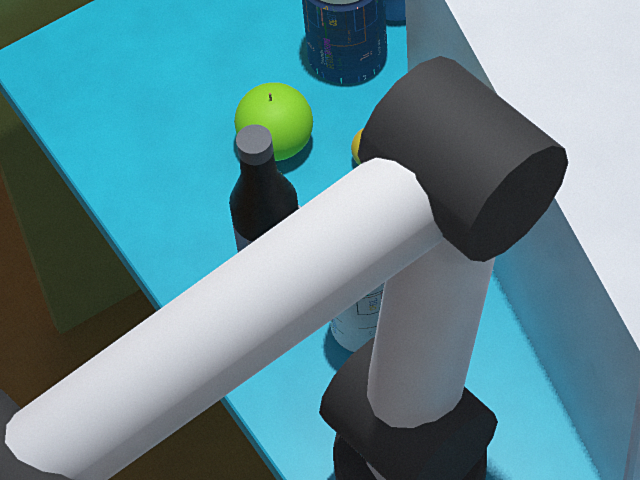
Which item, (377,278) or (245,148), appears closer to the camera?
(377,278)

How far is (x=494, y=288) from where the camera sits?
1.812 meters

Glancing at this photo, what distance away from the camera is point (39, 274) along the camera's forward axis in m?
2.399

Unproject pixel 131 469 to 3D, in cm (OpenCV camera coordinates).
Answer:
(-23.2, 28.3, 241.4)

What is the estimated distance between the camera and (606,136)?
1.565 meters

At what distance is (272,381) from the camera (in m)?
1.774

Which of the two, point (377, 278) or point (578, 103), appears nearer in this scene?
point (377, 278)

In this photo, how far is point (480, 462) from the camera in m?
1.680

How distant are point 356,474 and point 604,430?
21.5 centimetres

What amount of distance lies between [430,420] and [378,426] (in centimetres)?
4.6

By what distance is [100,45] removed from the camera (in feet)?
6.539

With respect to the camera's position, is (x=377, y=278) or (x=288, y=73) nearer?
(x=377, y=278)

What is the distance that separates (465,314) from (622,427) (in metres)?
0.194

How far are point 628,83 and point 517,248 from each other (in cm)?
19.4

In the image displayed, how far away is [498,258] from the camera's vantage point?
70.34 inches

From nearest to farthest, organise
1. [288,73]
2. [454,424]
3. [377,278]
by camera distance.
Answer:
[377,278] → [454,424] → [288,73]

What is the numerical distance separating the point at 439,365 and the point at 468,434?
10.5 cm

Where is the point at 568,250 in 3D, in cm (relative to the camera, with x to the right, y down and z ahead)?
(19.7, 0.8, 155.2)

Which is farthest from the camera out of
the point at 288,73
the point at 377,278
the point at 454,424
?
the point at 288,73

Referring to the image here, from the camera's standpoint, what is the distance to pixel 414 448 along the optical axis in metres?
1.576

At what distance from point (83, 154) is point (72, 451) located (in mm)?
582

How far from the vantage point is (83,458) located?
4.575 feet

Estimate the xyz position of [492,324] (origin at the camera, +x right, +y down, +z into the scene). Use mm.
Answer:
(158, 77, 1792)
